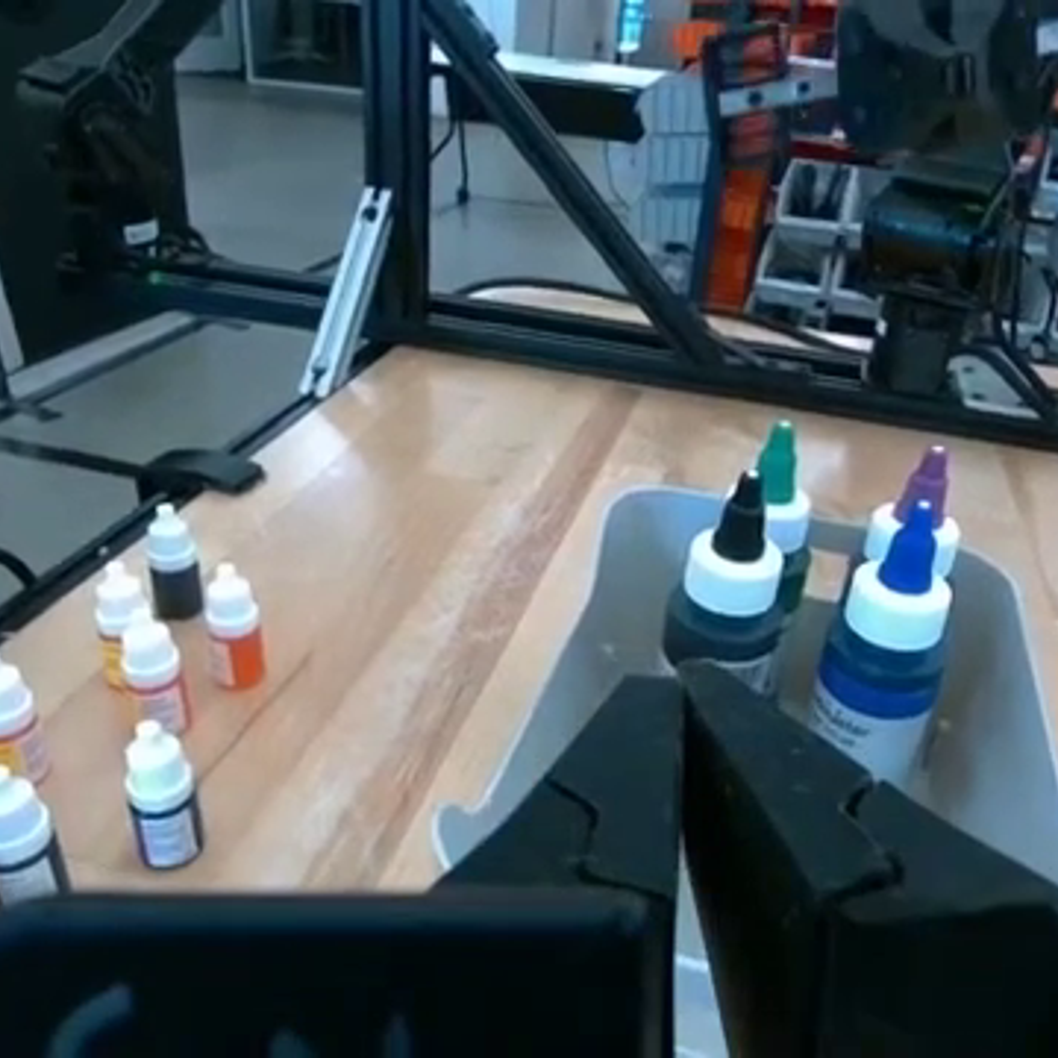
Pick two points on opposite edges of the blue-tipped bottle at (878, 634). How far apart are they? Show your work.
Real size ~ 3.0 cm
Edges: (836, 623), (941, 651)
Size in the image = sqrt((941 - 836)**2 + (651 - 623)**2) = 109 px
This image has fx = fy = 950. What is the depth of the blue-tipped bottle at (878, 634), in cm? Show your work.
Depth = focal length * real size / size in the image = 950 * 3.0 / 109 = 26.1 cm
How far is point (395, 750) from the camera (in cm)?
33.5
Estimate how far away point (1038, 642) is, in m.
0.42
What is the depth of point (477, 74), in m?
0.59
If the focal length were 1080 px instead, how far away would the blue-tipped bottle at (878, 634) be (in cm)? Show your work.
Depth = focal length * real size / size in the image = 1080 * 3.0 / 109 = 29.7 cm
